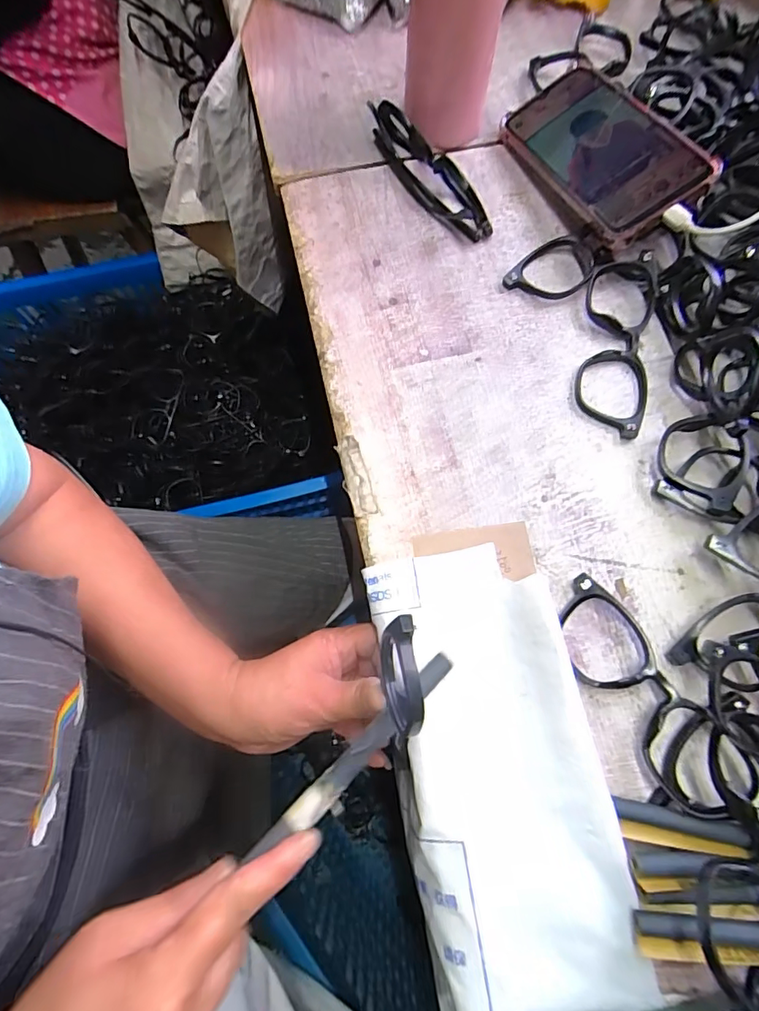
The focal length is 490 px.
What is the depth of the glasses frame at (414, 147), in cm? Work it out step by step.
Edges: (368, 106), (492, 230)
True size parallel to the image plane ≈ 13.5 cm
Size in pixels = √((492 - 368)² + (230 - 106)²) = 175 px
Distance from the camera = focal length · true size / size in pixels = 490 · 13.5 / 175 = 37.8 cm
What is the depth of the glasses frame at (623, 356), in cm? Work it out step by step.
Edges: (639, 256), (623, 439)
True size parallel to the image plane ≈ 12.7 cm
Size in pixels = √((639 - 623)² + (439 - 256)²) = 184 px
Distance from the camera = focal length · true size / size in pixels = 490 · 12.7 / 184 = 33.8 cm
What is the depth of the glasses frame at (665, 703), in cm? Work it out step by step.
Edges: (567, 602), (724, 817)
True size parallel to the image plane ≈ 14.7 cm
Size in pixels = √((724 - 567)² + (817 - 602)²) = 266 px
Distance from the camera = focal length · true size / size in pixels = 490 · 14.7 / 266 = 27.1 cm
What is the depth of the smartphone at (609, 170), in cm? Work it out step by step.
Edges: (548, 85), (657, 223)
True size parallel to the image plane ≈ 13.2 cm
Size in pixels = √((657 - 548)² + (223 - 85)²) = 176 px
Distance from the camera = focal length · true size / size in pixels = 490 · 13.2 / 176 = 36.8 cm
